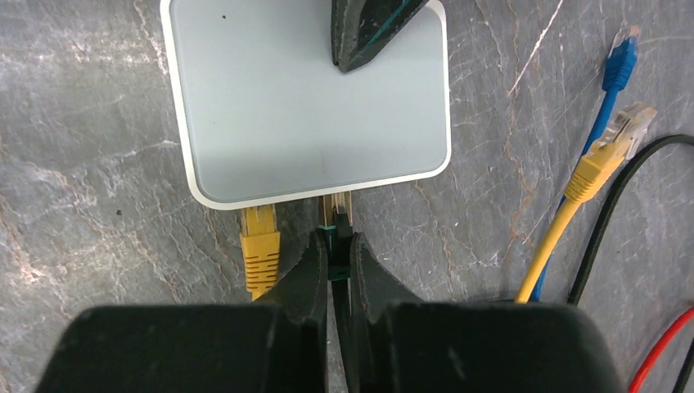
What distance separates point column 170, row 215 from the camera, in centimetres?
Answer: 12.8 cm
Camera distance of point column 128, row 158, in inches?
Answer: 4.7 in
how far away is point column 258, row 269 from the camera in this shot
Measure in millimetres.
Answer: 130 mm
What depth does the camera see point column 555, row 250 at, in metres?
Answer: 0.230 m
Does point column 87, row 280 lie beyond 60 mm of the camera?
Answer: yes
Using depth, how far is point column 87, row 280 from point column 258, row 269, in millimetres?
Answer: 57 mm
